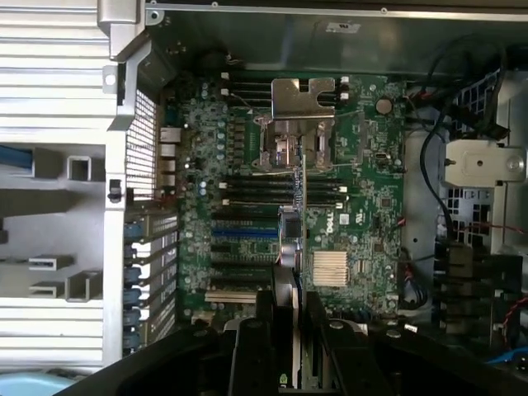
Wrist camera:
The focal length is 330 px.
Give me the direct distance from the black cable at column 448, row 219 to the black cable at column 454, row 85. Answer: approx. 16.9 centimeters
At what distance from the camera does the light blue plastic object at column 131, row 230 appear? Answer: approx. 29.3 centimeters
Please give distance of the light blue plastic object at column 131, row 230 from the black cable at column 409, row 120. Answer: approx. 35.6 centimeters
